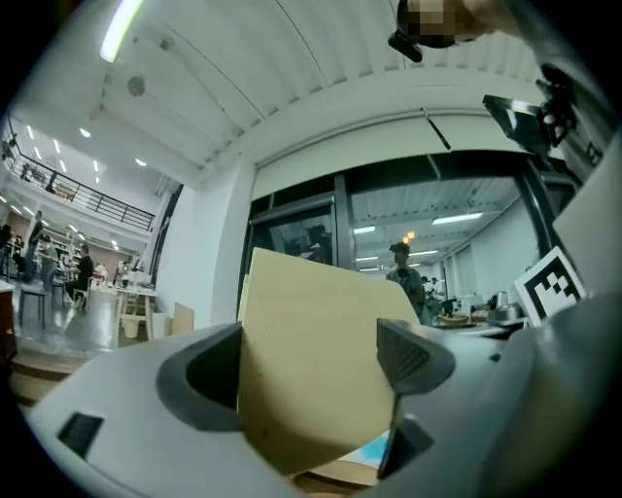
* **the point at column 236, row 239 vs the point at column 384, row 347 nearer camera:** the point at column 384, row 347
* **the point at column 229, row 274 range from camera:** 1.10 m
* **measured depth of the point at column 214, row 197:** 1.34 m
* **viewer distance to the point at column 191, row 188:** 1.76 m
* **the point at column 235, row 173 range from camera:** 1.26 m
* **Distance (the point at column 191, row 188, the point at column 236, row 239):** 1.54 m
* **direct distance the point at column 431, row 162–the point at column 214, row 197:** 2.13 m
